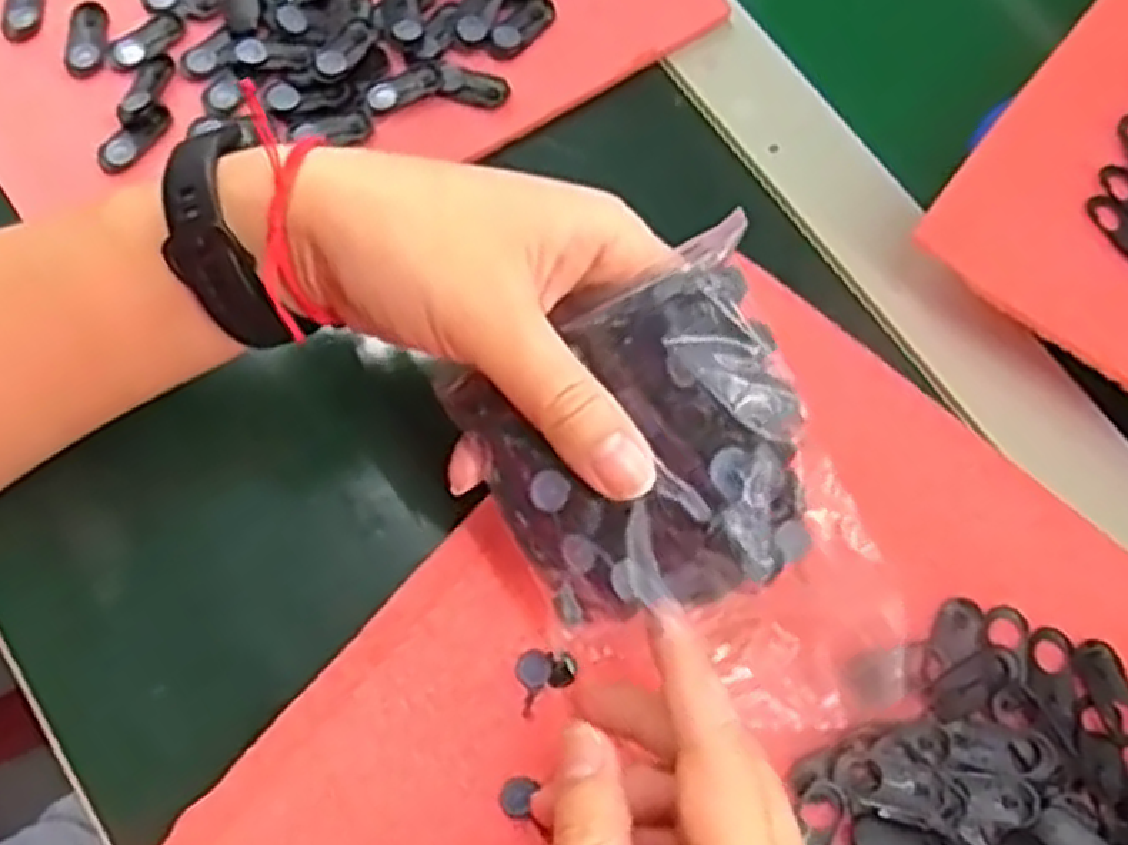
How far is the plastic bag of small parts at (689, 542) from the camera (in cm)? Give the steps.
Edge pixels: (588, 310), (800, 757)
Actual span ≈ 13.0 cm
Span in pixels = sqrt((800 - 588)^2 + (757 - 310)^2) = 495 px
Focal length ≈ 1080 px
Distance = focal length * actual span / span in pixels = 1080 * 13.0 / 495 = 28.4 cm
